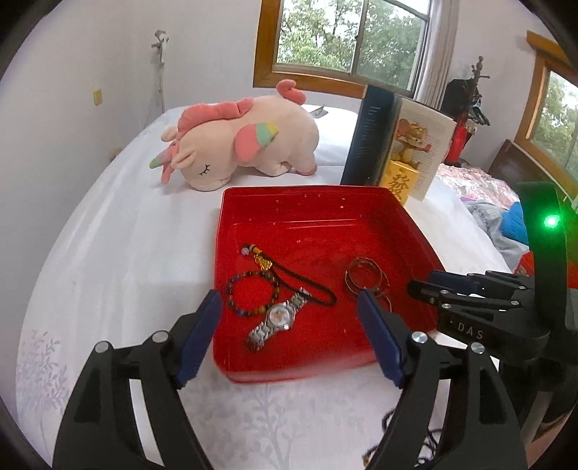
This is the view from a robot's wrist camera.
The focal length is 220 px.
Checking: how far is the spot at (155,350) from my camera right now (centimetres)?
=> Close to 6.4 centimetres.
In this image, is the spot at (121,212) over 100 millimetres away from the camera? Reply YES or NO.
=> YES
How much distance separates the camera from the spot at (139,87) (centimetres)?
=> About 110.2 centimetres from the camera.
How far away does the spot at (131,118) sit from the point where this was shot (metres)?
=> About 1.186 metres from the camera.
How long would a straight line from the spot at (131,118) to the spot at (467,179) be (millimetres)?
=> ~2847 millimetres
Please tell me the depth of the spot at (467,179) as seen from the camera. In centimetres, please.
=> 147.8 centimetres from the camera.
